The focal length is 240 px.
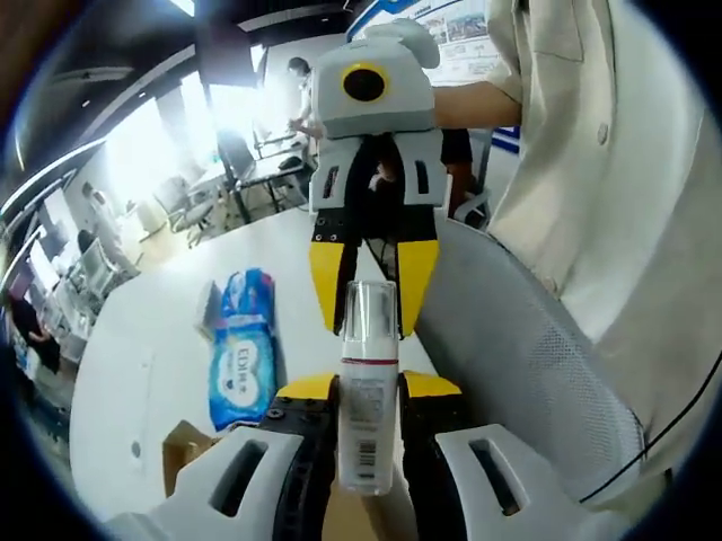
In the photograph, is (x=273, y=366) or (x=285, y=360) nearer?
(x=273, y=366)

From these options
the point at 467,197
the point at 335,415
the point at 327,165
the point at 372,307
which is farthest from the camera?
the point at 467,197

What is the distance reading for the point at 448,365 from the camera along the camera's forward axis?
32.5 cm

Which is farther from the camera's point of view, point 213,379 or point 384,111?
point 213,379

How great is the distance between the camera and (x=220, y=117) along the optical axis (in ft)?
2.345

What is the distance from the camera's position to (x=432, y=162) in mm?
130

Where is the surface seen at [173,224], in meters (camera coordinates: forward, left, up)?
(1.938, 2.175, 0.485)

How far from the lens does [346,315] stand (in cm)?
11.9

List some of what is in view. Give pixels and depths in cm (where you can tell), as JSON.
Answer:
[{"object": "blue soft wipes pack", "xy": [243, 349], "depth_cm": 31.8}, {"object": "clear bottle", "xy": [367, 395]}]

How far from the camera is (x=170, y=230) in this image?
1940 millimetres

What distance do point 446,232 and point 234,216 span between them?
268.7cm

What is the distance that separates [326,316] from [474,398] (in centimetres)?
27.8

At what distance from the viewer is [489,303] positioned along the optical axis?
0.271m

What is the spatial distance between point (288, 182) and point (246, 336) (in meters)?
2.005

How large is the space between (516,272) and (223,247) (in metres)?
0.744

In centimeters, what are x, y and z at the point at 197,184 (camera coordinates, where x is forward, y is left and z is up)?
(171.8, 162.3, 79.8)

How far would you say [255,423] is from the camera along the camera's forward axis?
9.05 inches

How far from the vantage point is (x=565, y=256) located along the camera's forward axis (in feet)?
0.473
